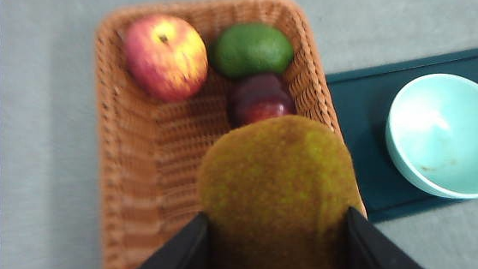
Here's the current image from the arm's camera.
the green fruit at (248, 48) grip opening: 5.1 centimeters
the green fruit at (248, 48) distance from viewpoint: 36.4 centimeters
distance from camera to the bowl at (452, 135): 41.2 centimeters
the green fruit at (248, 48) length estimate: 7.4 centimeters
